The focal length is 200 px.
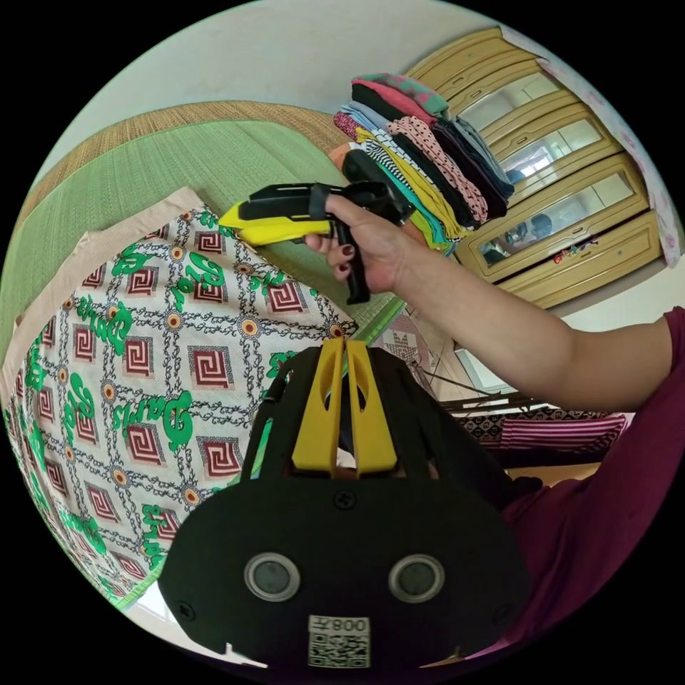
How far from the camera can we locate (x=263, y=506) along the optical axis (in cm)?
4.3

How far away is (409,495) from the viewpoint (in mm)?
47

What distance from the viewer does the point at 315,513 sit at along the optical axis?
0.044 m

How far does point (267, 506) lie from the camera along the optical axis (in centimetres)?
4.4

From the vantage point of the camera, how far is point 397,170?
17.35 inches

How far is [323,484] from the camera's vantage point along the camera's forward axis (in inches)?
2.00

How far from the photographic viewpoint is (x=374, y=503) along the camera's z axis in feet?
0.151

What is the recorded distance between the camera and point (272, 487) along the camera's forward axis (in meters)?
0.049
